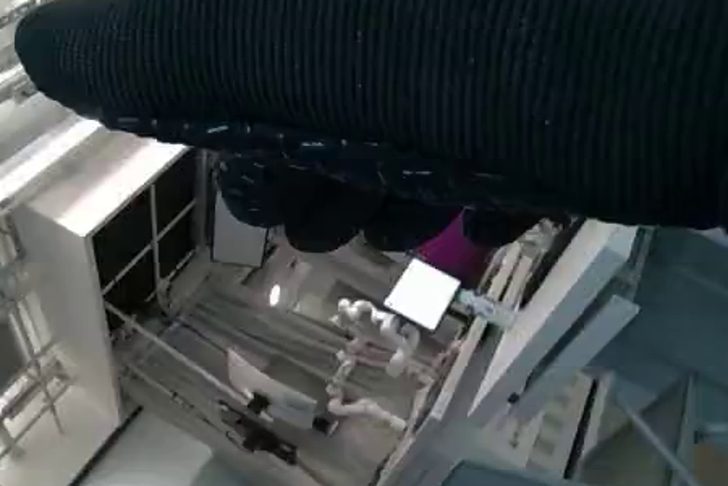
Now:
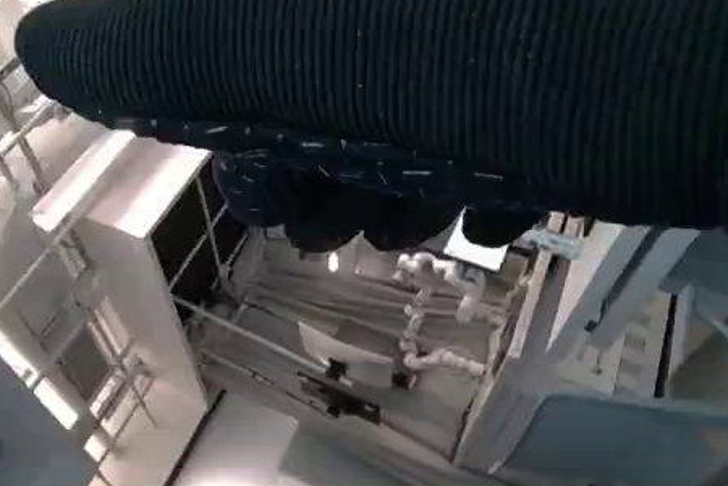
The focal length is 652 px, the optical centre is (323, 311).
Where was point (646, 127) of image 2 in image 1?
on the gripper
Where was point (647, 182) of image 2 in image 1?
on the gripper
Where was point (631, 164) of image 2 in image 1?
on the gripper
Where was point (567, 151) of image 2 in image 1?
on the gripper
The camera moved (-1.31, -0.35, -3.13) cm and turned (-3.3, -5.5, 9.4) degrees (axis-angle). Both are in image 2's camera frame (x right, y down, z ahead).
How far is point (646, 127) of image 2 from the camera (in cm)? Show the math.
Same point in image 1: it moves with the camera, so can't triangulate
Estimated depth ≈ 6.4 cm
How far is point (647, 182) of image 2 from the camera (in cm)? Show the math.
Same point in image 1: it moves with the camera, so can't triangulate
Estimated depth ≈ 6.7 cm
